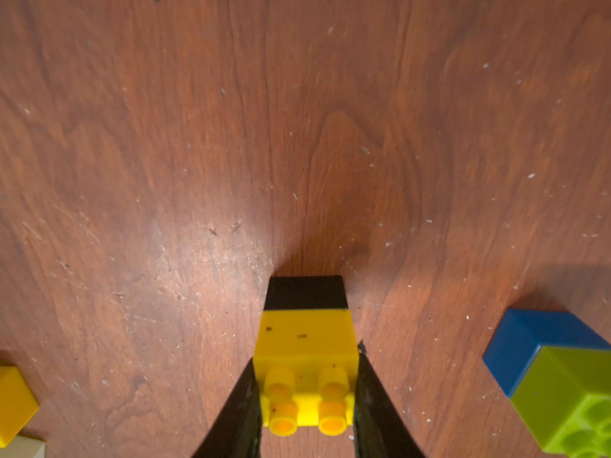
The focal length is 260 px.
In camera coordinates, the point at (345, 187) has a depth of 8.7cm.
The point at (345, 187) and the point at (393, 348) sit about 7.8cm from each other.
For the point at (461, 181) versus the point at (393, 348), closer to the camera is the point at (461, 181).
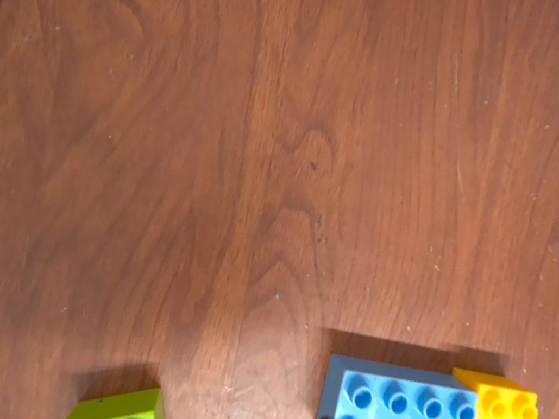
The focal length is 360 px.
In camera coordinates, the point at (267, 146) has a depth of 15.5cm.
The point at (331, 16) and the point at (15, 351) sit about 17.7cm from each other.
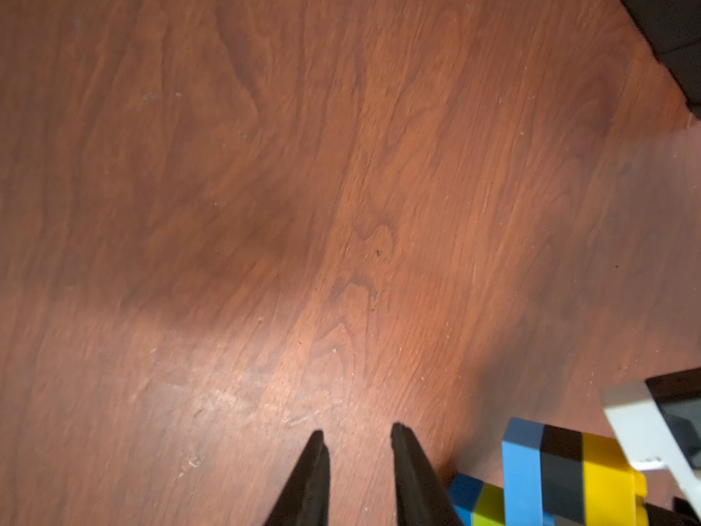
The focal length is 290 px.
In camera coordinates, the point at (529, 195) has a depth of 19.2cm.
The point at (580, 270) and the point at (154, 230) sit about 28.0cm from each other.
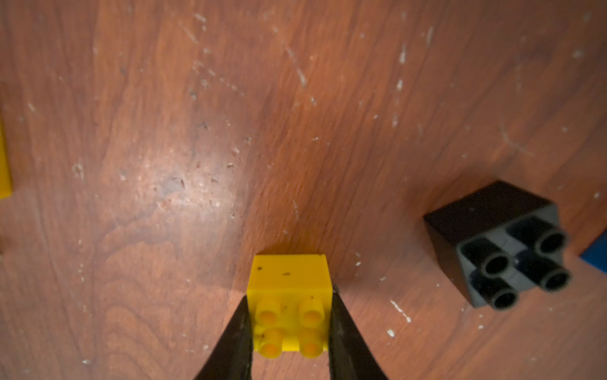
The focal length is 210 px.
In camera coordinates, the point at (182, 120) has a depth of 7.4cm.
The point at (282, 288) and the point at (182, 120) sit about 6.5cm from each other.
